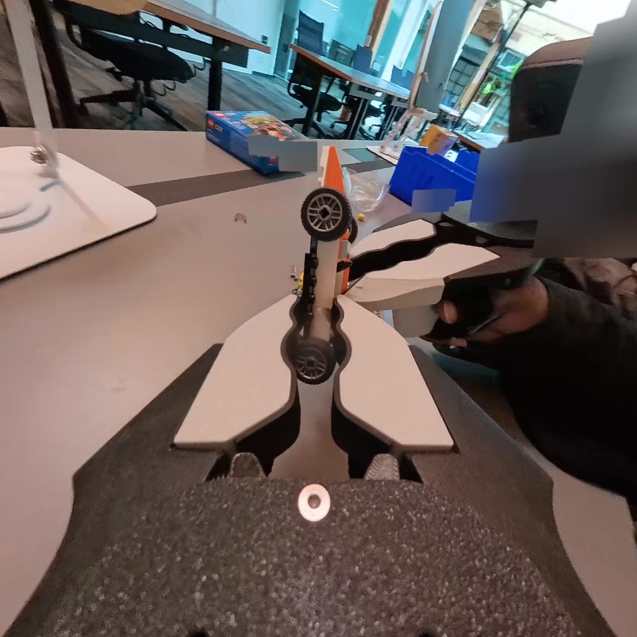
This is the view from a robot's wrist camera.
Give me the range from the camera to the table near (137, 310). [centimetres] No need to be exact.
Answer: 21 centimetres
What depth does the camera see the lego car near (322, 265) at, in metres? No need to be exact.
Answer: 0.12 metres
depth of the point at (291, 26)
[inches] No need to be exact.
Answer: 189 inches
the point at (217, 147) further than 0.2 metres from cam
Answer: Yep
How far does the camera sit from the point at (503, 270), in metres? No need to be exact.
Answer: 0.14 metres
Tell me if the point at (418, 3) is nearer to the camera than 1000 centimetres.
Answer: Yep
